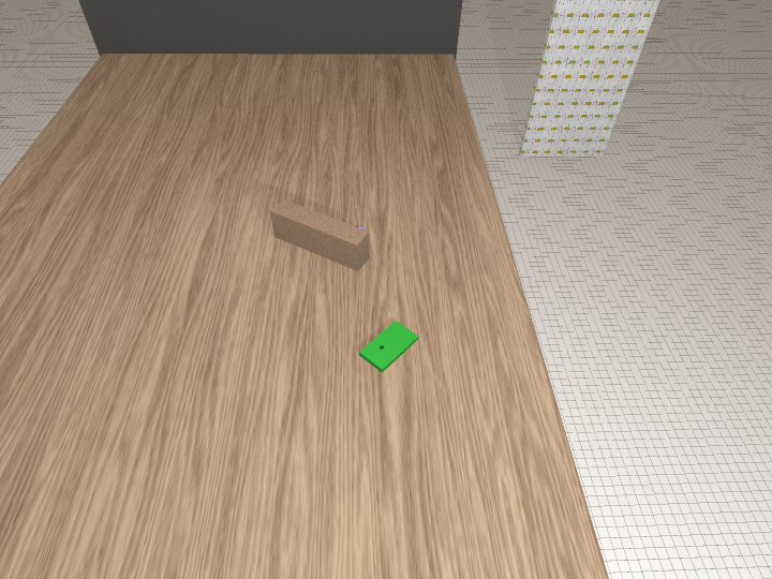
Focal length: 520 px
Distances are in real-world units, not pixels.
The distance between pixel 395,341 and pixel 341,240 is 0.225 metres.
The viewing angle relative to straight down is 43 deg.
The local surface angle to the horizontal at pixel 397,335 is 0 deg.
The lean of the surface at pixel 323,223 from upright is 90 deg.
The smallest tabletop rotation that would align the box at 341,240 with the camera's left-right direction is 29 deg.
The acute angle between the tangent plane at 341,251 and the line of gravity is 0 deg.
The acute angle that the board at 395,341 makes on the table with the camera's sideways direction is 48 deg.
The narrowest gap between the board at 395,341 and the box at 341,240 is 0.148 metres.
